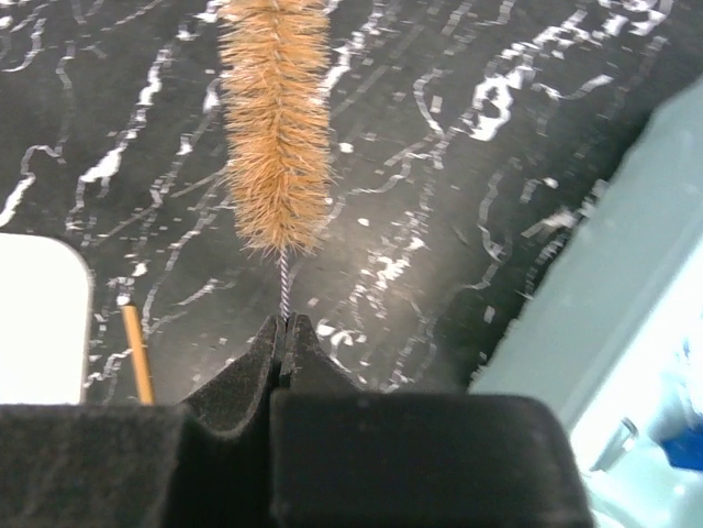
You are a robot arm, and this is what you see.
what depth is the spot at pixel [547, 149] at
323 mm
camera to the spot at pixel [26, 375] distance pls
279 mm
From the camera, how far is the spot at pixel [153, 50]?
292 mm
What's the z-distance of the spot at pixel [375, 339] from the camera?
312 mm
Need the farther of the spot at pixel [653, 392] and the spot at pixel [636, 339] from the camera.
the spot at pixel [653, 392]
